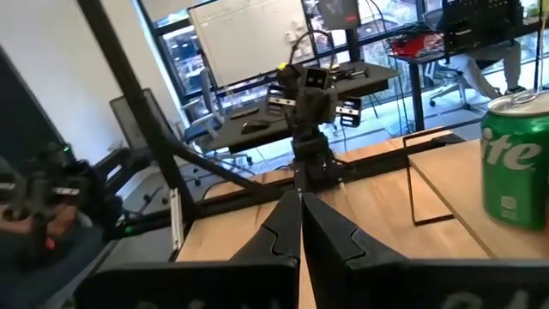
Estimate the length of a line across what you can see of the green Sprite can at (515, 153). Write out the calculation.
Actual span ≈ 12.5 cm
Endpoints: (515, 94), (515, 225)
Apparent span = 225 - 94 = 131 px
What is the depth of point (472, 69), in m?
2.412
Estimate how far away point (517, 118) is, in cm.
23.5
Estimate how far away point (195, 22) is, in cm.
309.0
